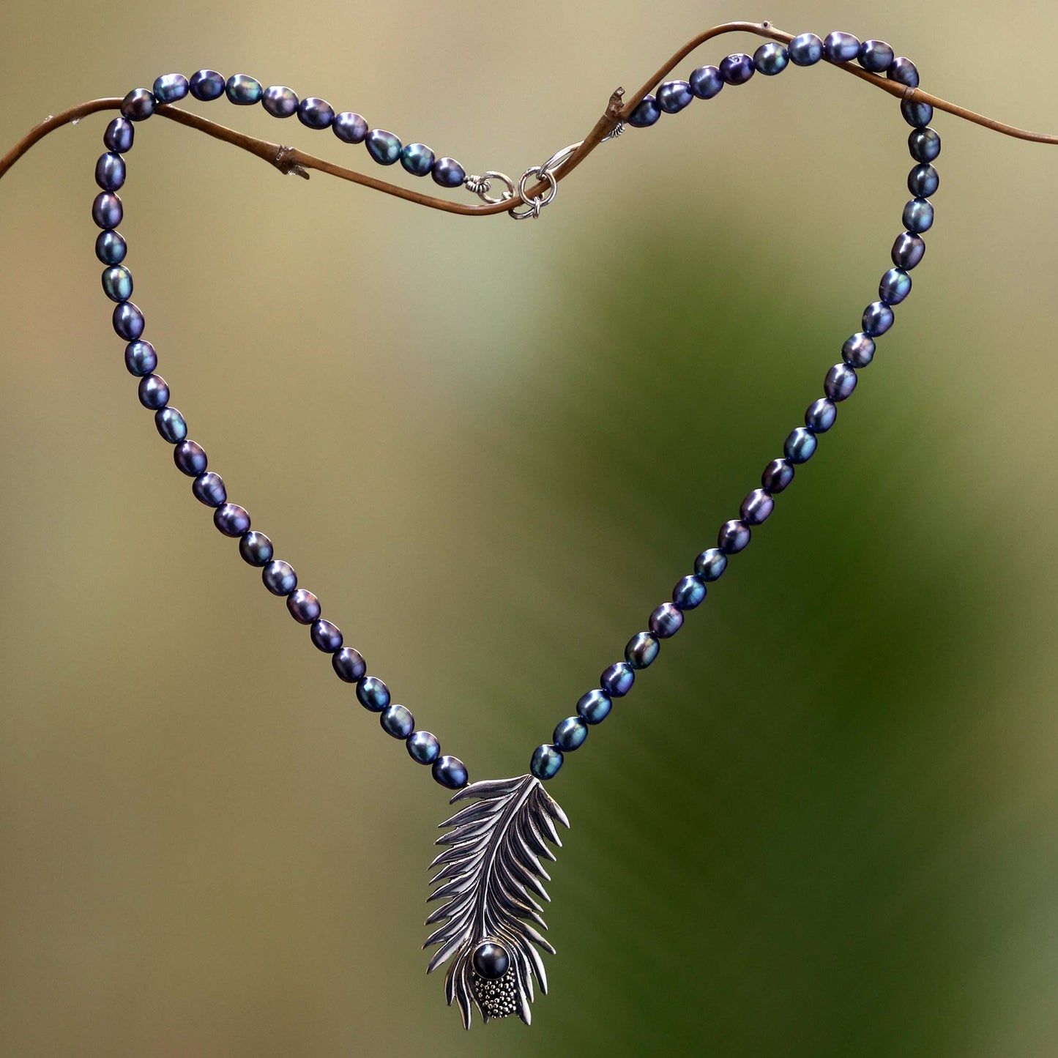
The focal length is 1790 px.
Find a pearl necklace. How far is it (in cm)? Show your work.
Location: (514, 803)
Opposite edges: (463, 1018), (559, 151)
Size in the image = √((559 - 463)² + (1018 - 151)²) = 872 px
Actual size ≈ 15.9 cm
Depth = focal length × actual size / size in the image = 1790 × 15.9 / 872 = 32.6 cm
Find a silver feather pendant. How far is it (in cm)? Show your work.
Location: (494, 896)
Opposite edges: (484, 1019), (507, 780)
Size in the image = √((507 - 484)² + (1019 - 780)²) = 240 px
Actual size ≈ 4.4 cm
Depth = focal length × actual size / size in the image = 1790 × 4.4 / 240 = 32.8 cm
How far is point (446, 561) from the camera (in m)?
0.400
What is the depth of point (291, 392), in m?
0.398
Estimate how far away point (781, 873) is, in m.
0.366
